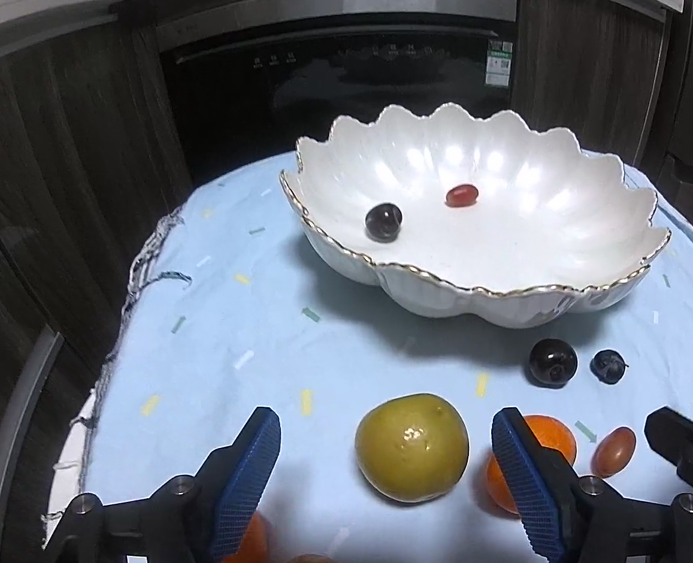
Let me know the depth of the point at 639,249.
Approx. 7.2 inches.

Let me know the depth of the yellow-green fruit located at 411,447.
Approx. 4.8 inches.

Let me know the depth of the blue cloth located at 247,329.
Approx. 8.8 inches.

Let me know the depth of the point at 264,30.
Approx. 18.3 inches.

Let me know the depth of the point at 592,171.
Approx. 10.4 inches.

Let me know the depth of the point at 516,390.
Approx. 6.9 inches.

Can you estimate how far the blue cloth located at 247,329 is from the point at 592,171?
Approx. 12.2 inches.

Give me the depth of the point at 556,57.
Approx. 18.1 inches.

